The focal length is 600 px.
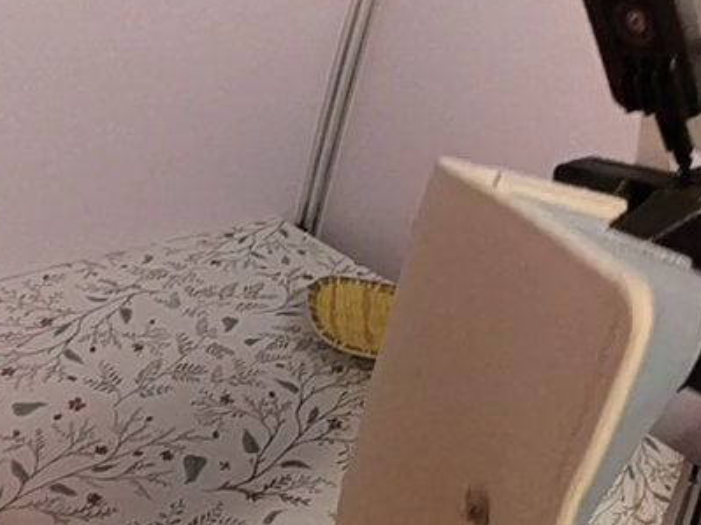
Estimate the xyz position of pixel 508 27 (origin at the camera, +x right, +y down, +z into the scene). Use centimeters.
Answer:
(20.7, -31.6, 73.9)

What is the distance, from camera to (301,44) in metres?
0.830

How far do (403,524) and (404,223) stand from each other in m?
0.803

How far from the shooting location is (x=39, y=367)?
51.5 centimetres

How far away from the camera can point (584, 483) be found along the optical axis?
0.073 metres

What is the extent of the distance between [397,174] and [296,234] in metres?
0.182

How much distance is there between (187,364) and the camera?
0.582 metres

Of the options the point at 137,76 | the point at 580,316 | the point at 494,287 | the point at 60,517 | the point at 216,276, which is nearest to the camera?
the point at 580,316

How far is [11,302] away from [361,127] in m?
0.573

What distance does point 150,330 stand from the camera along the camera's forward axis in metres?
0.616

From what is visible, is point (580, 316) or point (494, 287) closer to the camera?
point (580, 316)

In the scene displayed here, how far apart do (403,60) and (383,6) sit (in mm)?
94

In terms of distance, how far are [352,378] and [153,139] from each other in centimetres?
38.1

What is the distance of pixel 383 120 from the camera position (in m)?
0.895

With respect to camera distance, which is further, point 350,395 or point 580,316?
point 350,395

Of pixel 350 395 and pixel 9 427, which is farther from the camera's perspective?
pixel 350 395

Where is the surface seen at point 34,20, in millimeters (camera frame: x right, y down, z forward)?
(-326, -247, 523)

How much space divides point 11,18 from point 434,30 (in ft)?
1.833

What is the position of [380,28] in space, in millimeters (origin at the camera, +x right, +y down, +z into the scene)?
(42, -356, 866)

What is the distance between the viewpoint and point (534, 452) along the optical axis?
0.081 m

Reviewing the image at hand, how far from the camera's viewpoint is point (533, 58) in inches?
28.64

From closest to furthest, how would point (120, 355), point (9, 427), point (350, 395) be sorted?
point (9, 427), point (120, 355), point (350, 395)

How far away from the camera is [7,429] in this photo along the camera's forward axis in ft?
1.431
